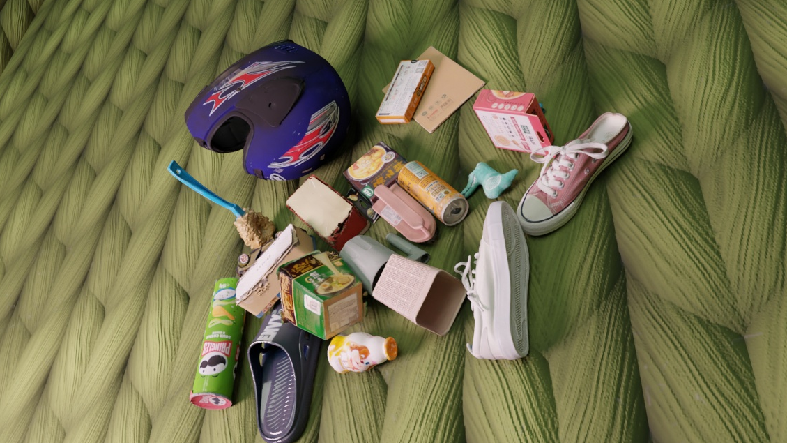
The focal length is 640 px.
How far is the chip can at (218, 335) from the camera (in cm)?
117.0
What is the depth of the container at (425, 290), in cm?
100.3
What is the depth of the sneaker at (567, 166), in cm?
99.6
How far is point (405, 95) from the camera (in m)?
1.313
